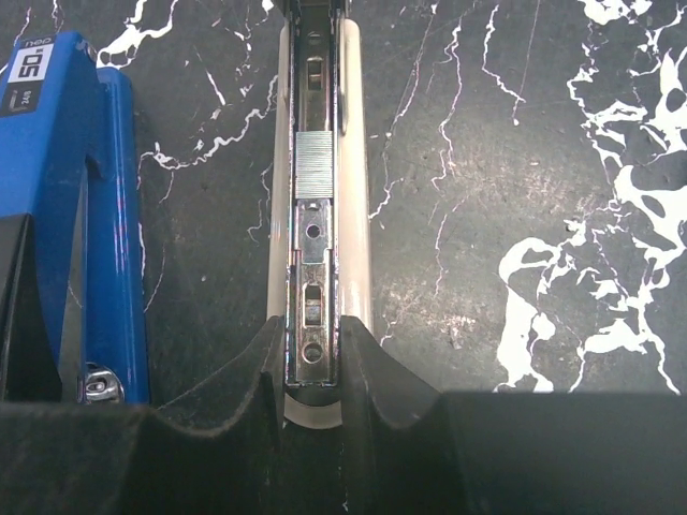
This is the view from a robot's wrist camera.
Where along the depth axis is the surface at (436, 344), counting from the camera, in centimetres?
16.2

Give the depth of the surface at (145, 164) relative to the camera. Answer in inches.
7.2

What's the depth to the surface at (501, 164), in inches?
6.9

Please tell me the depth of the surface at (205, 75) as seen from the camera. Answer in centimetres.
19.1

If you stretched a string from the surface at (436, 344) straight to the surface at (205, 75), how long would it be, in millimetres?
141

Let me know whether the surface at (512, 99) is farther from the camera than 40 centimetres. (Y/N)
N.

